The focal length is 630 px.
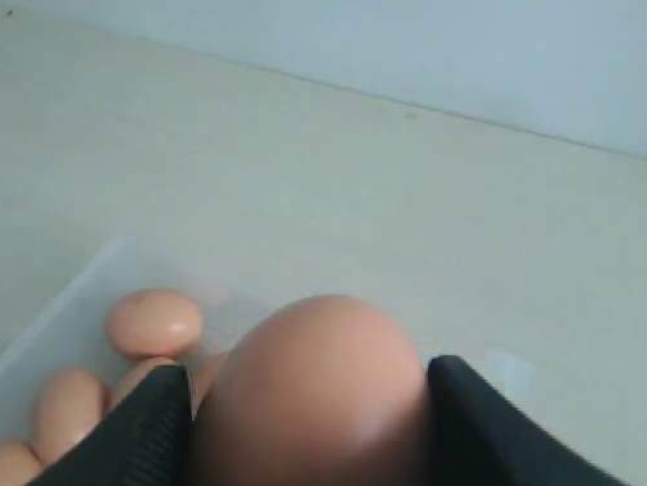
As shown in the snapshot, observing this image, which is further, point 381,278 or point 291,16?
point 291,16

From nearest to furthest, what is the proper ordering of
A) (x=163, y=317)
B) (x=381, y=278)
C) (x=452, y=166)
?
(x=163, y=317) → (x=381, y=278) → (x=452, y=166)

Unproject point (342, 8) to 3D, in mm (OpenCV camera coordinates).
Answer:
(14, -172, 462)

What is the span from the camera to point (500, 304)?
0.39m

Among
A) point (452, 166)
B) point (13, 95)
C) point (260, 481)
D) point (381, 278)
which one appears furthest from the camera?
point (13, 95)

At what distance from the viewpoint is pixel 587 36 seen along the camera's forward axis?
1.283ft

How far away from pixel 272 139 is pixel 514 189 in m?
0.19

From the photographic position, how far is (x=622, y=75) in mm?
400

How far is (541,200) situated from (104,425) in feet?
1.27

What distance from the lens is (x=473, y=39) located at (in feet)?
1.41

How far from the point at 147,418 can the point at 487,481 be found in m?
0.05

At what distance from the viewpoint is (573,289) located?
15.27 inches

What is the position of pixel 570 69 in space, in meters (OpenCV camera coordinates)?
(0.158, -0.111, 0.413)

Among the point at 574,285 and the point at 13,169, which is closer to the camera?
the point at 574,285

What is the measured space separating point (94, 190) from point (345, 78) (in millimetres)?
220

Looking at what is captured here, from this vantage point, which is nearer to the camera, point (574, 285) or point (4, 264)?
point (574, 285)

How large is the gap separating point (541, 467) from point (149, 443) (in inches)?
2.09

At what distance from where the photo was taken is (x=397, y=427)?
98 millimetres

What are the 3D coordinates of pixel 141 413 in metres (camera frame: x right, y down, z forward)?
(-0.027, 0.026, 0.095)

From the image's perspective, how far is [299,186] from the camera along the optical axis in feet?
1.53

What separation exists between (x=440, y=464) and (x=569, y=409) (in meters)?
0.26

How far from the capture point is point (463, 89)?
46.7 cm

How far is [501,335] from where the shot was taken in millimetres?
373
